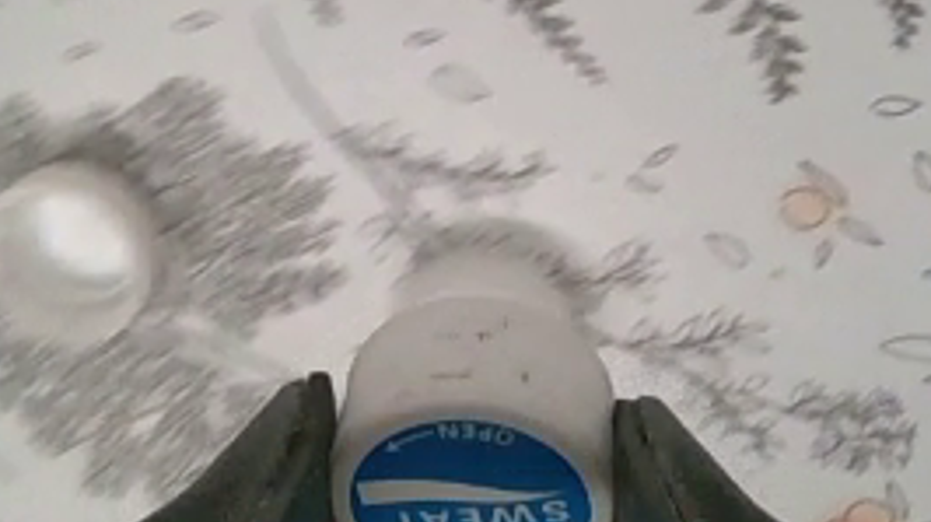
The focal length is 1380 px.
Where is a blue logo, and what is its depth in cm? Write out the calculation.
Pixel: (467, 506)
Edges: (351, 504), (589, 504)
Span in pixels = 589 - 351 = 238 px
Actual span ≈ 2.3 cm
Depth = focal length · actual span / span in pixels = 1380 · 2.3 / 238 = 13.3 cm
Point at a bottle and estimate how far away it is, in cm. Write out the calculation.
Pixel: (474, 411)
Edges: (341, 425), (610, 425)
Span in pixels = 610 - 341 = 269 px
Actual span ≈ 2.6 cm
Depth = focal length · actual span / span in pixels = 1380 · 2.6 / 269 = 13.3 cm
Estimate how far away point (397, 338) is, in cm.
14.0
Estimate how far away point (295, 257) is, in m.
0.239
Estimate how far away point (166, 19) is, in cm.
22.3
